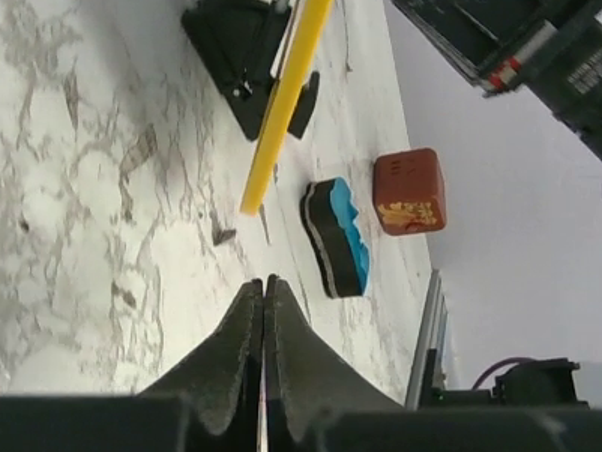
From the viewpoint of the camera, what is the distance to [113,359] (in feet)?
0.556

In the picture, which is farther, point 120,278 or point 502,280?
point 502,280

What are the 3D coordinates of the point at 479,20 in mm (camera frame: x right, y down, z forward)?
(115, -133, 384)

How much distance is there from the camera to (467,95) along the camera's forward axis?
0.815 m

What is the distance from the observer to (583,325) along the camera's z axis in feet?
2.863

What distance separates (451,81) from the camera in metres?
0.814

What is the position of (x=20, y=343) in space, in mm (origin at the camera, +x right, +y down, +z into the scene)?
(-67, 28, 138)

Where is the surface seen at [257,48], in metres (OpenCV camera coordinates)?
(-0.017, -0.070, 0.231)

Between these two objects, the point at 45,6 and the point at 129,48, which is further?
the point at 129,48

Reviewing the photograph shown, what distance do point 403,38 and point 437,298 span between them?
1.194ft

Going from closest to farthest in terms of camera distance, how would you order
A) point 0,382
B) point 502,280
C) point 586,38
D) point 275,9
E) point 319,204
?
point 0,382 → point 275,9 → point 319,204 → point 586,38 → point 502,280

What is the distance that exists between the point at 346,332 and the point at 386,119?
0.323 meters

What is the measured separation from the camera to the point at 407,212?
0.526 m

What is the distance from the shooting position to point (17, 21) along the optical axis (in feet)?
0.490

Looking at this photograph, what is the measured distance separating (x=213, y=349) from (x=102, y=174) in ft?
0.304

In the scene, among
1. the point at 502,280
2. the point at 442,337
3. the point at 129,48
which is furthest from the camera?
the point at 502,280

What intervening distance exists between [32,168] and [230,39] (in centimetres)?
11.4

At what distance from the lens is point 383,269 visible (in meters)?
0.536

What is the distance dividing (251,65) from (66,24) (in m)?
0.083

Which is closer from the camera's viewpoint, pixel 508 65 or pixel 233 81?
pixel 233 81

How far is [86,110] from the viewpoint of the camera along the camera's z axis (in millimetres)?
172

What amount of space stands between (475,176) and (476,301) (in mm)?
196

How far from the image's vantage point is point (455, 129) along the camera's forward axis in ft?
2.738
